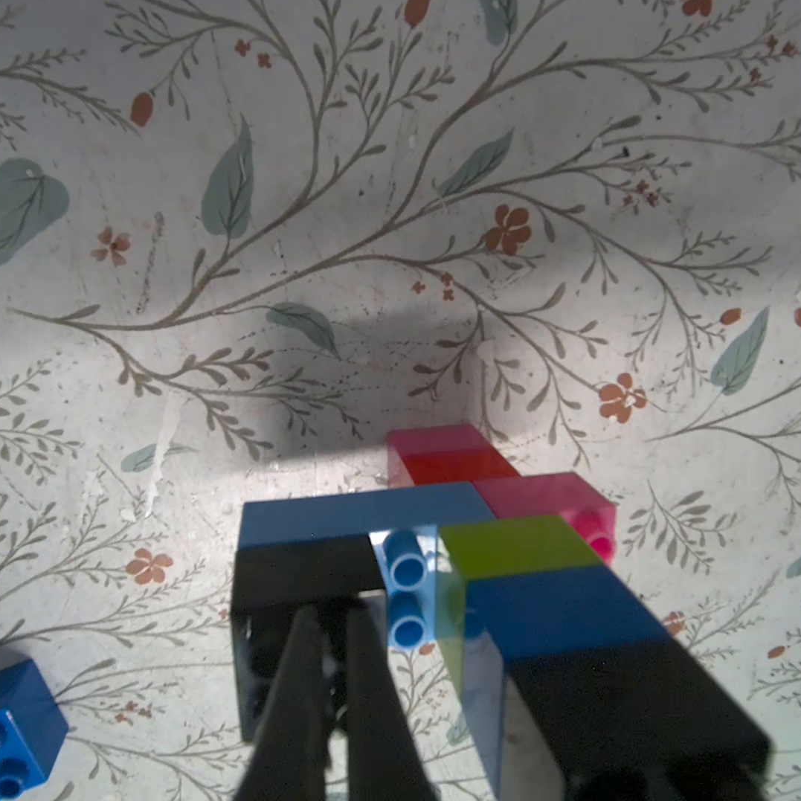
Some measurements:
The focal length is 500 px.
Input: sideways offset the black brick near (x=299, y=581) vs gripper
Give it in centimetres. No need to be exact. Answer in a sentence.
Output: The off-center distance of the black brick near (x=299, y=581) from the gripper centerline is 1 centimetre to the left.
